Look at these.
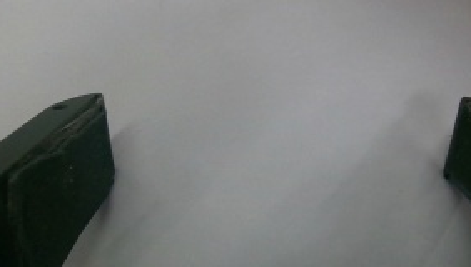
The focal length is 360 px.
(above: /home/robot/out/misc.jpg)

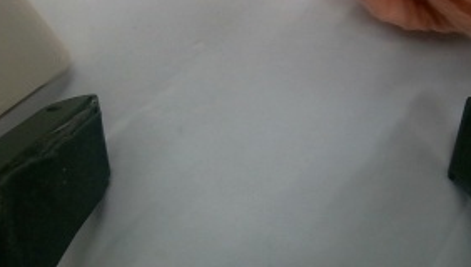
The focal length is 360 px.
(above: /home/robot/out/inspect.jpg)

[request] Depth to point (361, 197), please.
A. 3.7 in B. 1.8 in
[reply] A.
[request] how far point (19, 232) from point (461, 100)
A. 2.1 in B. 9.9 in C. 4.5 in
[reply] C.
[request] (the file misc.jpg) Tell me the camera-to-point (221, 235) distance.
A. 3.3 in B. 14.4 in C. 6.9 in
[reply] A.
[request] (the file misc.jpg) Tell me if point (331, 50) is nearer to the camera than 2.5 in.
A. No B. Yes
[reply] A.
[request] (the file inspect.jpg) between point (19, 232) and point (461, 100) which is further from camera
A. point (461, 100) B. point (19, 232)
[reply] A.
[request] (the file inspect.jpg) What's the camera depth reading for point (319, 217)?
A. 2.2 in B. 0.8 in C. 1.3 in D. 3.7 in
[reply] D.
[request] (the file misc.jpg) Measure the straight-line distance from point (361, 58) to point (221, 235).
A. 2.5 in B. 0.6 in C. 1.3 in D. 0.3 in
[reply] A.
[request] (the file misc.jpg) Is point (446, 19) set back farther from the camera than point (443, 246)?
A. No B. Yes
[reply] B.
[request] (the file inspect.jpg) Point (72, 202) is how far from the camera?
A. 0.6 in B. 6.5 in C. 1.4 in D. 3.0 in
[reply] D.
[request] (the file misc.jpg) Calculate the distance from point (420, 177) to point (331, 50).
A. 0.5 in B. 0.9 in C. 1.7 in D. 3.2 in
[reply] C.
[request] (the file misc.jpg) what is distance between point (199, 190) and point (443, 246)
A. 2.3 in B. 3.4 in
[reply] A.
